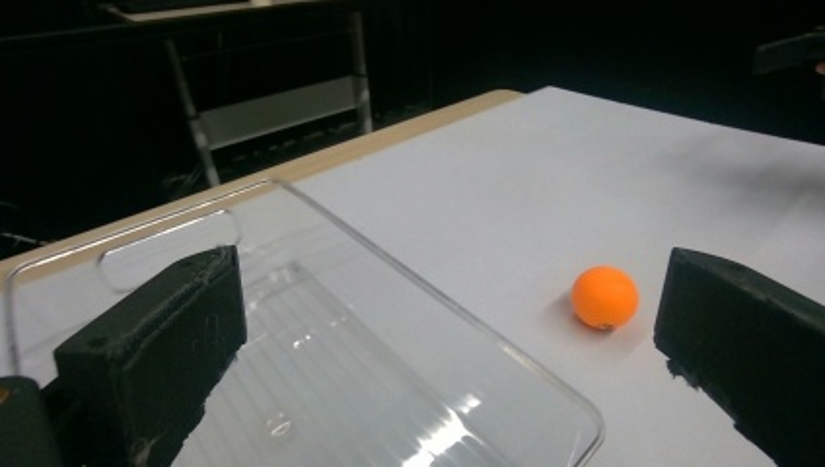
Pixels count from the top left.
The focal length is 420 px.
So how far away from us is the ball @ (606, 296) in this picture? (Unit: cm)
roughly 26.0 cm
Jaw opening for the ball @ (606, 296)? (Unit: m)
roughly 0.039 m
